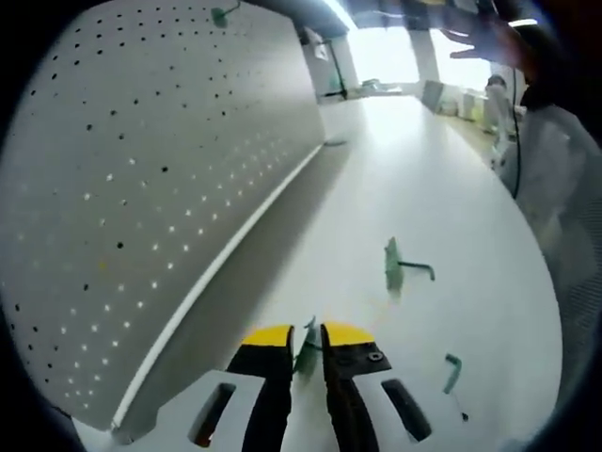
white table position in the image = column 414, row 169
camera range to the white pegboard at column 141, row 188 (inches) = 5.1
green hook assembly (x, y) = column 393, row 266
